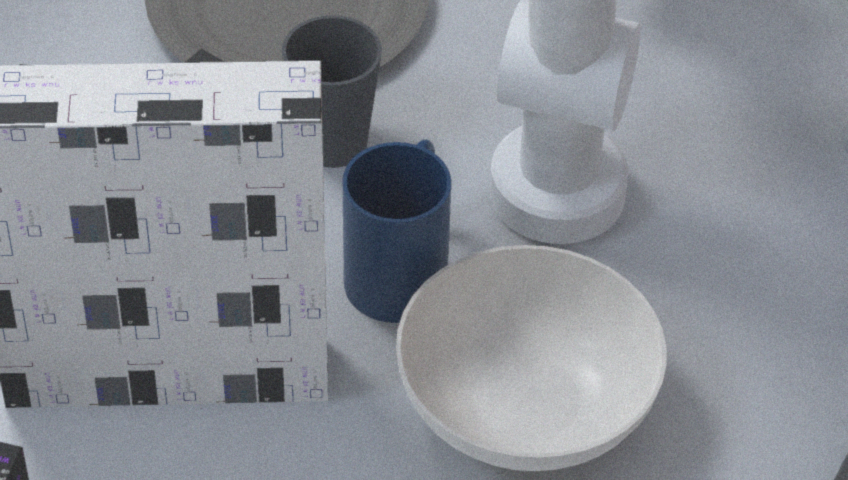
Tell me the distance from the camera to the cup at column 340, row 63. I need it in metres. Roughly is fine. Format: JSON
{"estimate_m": 1.7}
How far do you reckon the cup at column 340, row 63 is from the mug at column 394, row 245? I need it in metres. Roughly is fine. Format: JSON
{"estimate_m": 0.2}
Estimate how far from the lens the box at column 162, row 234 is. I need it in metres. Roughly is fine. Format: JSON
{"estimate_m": 1.5}
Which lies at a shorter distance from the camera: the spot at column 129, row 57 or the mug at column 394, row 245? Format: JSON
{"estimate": "mug at column 394, row 245"}
